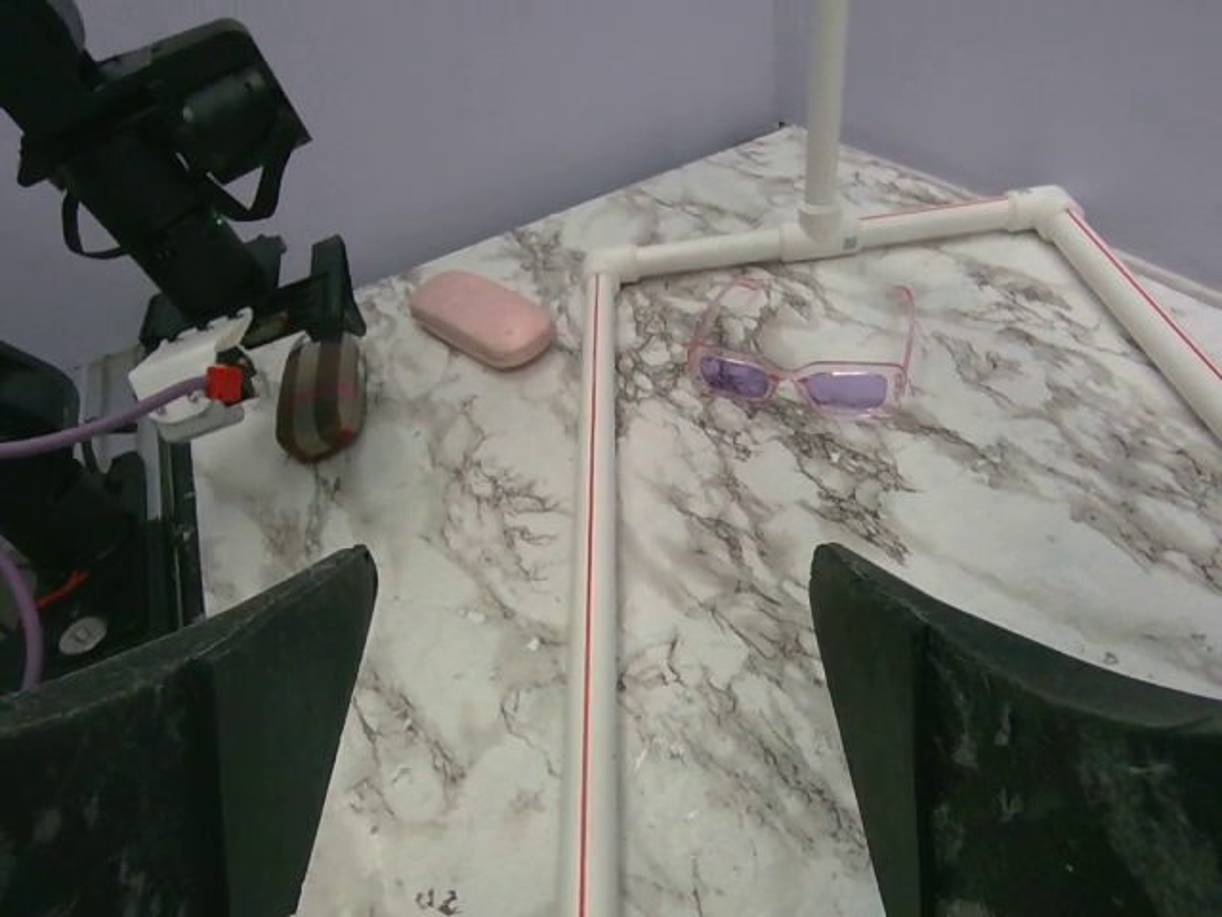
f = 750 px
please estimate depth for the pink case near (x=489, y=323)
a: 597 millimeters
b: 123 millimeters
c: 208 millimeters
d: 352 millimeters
a: 597 millimeters
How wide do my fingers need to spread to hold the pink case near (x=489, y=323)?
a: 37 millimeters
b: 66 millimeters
b: 66 millimeters
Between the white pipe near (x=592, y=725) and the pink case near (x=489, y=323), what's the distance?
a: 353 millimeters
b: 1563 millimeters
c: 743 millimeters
a: 353 millimeters
